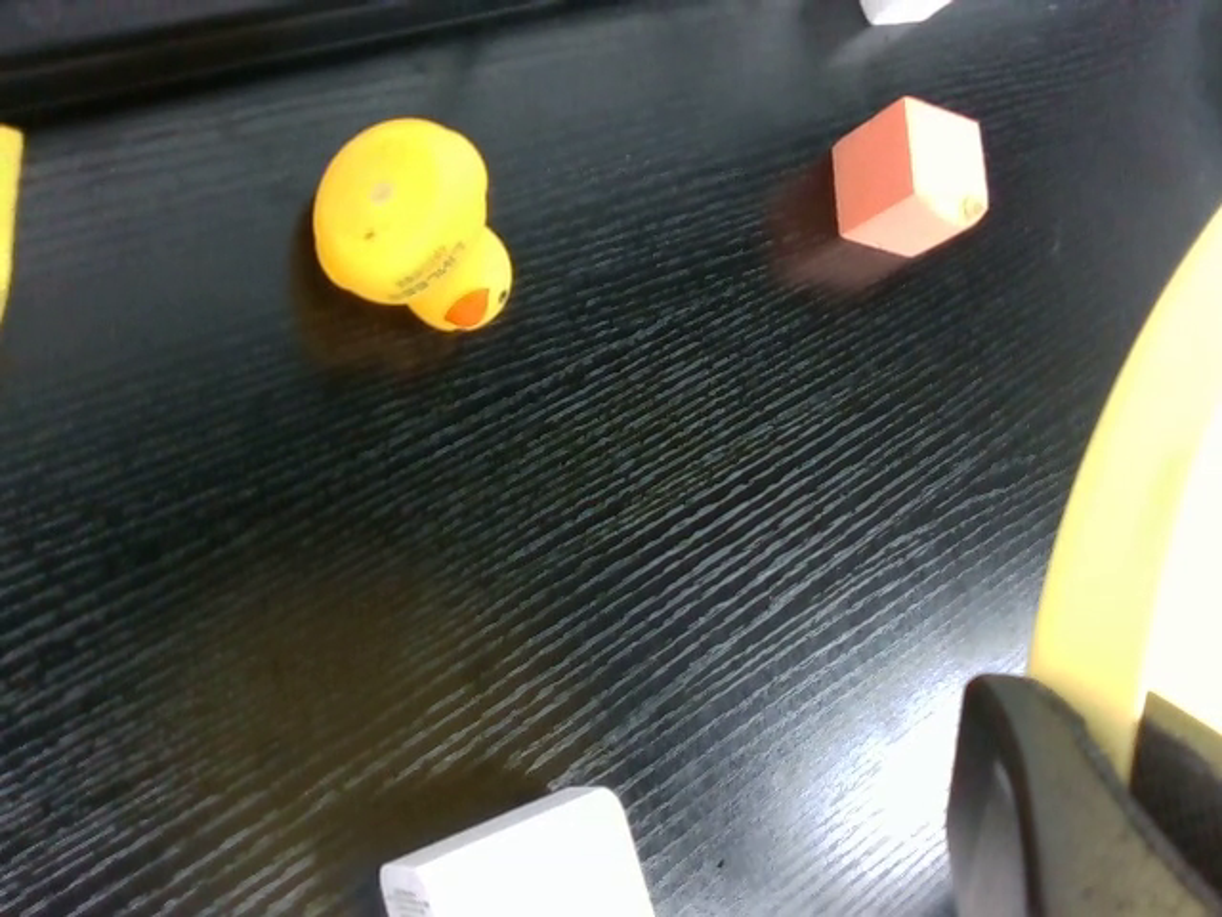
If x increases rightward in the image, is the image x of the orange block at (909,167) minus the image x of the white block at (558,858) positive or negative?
positive
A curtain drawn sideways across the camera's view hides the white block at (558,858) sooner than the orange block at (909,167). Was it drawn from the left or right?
left
